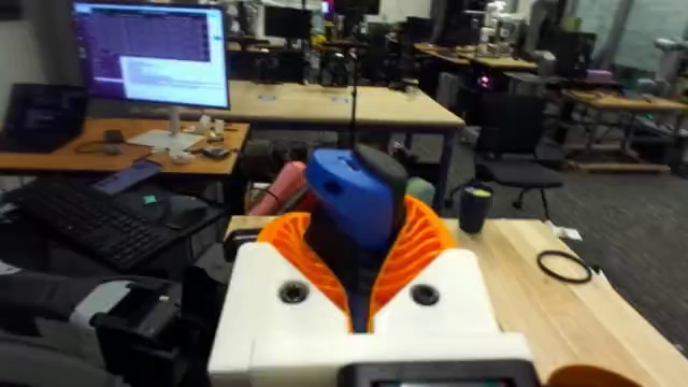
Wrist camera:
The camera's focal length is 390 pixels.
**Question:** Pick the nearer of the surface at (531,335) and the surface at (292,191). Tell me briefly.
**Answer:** The closer one is the surface at (531,335).

